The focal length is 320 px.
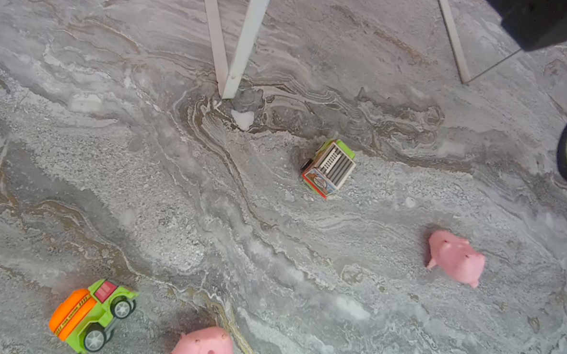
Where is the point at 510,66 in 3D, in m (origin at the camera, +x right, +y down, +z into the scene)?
(0.269, -0.123, 0.440)

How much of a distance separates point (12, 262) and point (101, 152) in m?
0.094

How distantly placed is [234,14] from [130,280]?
245 millimetres

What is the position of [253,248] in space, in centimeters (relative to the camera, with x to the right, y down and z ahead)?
(-2.6, 5.6, 26.2)

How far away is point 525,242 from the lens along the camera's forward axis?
1.227 feet

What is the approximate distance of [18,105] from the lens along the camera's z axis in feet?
0.726

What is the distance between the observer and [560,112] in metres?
0.452

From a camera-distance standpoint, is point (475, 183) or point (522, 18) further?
point (475, 183)

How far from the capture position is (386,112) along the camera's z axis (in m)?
0.352

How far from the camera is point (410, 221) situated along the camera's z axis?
0.327 meters

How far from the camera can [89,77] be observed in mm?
247

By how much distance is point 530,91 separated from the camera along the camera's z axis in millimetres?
442

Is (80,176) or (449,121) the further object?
(449,121)

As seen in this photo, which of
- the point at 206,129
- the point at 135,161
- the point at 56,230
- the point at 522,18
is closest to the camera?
the point at 522,18

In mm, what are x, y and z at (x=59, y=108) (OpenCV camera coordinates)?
(-175, -50, 232)

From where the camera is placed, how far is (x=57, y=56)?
24.1 cm

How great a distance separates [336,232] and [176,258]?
14.1 centimetres

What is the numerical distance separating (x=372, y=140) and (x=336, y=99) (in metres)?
0.052

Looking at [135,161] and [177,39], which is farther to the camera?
[177,39]

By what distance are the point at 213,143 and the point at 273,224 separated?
0.271 ft

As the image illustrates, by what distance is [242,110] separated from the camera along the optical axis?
291 mm

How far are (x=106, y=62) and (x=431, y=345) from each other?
0.362 m

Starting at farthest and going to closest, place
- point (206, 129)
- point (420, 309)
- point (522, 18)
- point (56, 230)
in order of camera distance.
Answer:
point (420, 309) → point (206, 129) → point (56, 230) → point (522, 18)
